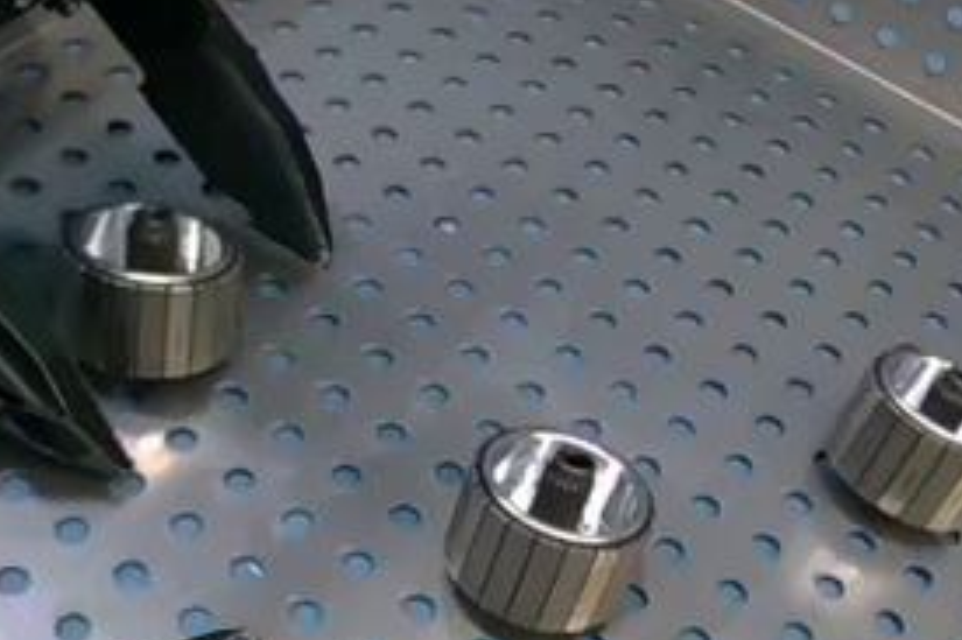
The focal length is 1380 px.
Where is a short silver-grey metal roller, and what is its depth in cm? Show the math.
Location: (159, 271)
Edge pixels: (155, 208), (155, 379)
Span in the image = 379 - 208 = 171 px
Real span ≈ 3.4 cm
Distance = focal length × real span / span in the image = 1380 × 3.4 / 171 = 27.4 cm
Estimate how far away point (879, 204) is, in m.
0.353
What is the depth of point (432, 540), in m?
0.269
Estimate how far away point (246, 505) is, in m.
0.266
